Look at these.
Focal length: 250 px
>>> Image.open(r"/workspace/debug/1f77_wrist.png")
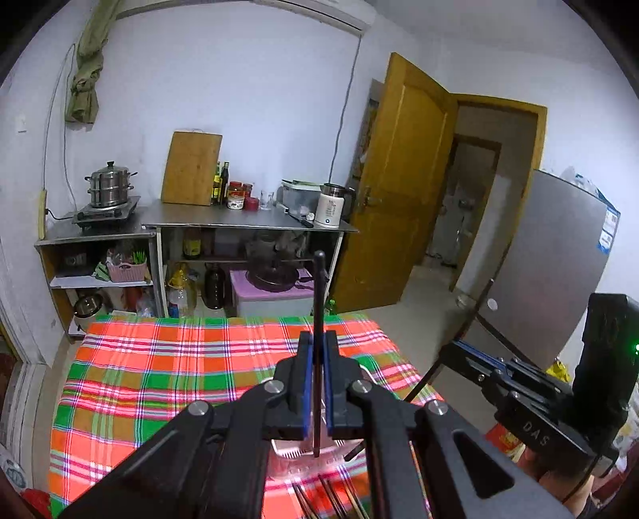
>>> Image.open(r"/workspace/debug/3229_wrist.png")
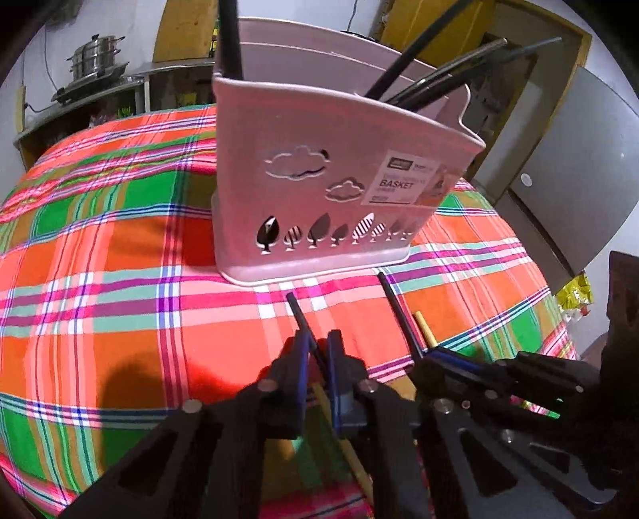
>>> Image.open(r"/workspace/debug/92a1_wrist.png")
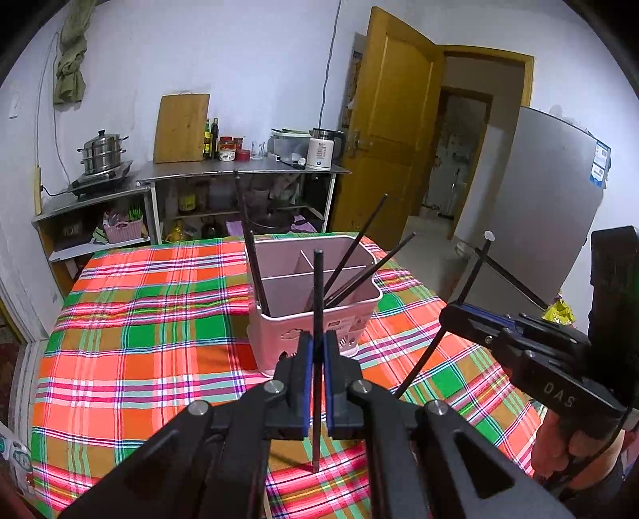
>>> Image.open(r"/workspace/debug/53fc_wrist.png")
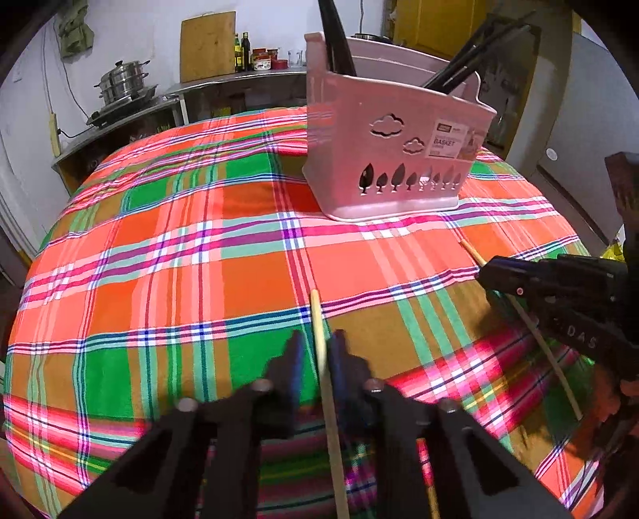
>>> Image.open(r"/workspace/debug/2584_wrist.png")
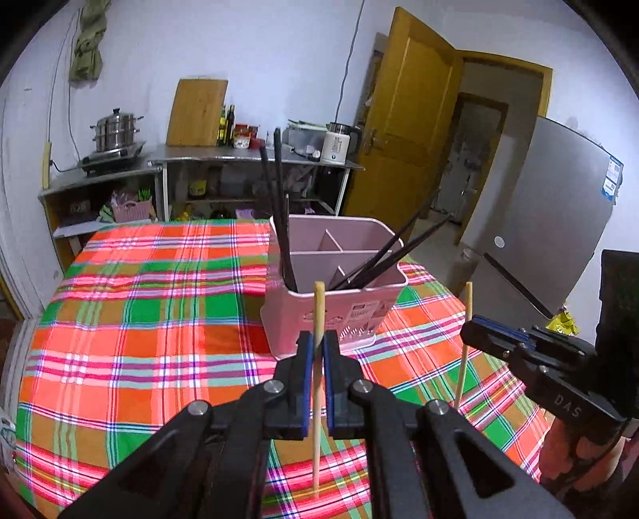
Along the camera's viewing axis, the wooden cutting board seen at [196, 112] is 1.079 m out.
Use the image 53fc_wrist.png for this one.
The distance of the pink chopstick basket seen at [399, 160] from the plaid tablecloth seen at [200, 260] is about 0.155 m.
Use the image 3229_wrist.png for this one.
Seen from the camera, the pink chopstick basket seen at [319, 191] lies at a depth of 0.104 m.
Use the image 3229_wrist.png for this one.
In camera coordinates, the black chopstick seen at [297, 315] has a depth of 0.135 m.
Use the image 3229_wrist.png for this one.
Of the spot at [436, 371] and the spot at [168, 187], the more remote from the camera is the spot at [168, 187].
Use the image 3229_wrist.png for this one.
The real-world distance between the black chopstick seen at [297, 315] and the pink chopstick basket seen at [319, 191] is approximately 0.067 m.
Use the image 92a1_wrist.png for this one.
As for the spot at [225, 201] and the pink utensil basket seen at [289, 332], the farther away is the spot at [225, 201].
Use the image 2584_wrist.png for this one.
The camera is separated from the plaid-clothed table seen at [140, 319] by 0.255 m.
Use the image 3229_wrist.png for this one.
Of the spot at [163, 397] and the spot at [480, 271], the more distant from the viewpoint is the spot at [480, 271].
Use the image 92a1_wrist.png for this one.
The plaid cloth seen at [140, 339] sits 0.276 m from the camera.
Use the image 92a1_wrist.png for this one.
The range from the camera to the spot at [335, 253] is 0.330 m.
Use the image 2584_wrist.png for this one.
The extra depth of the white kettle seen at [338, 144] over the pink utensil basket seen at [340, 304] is 0.964 m.
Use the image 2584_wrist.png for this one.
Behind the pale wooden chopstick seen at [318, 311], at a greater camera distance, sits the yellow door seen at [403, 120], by 1.234 m.
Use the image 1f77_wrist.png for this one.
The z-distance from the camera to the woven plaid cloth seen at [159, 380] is 0.343 m.
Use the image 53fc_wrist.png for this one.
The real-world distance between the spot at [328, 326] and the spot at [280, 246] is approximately 0.065 m.
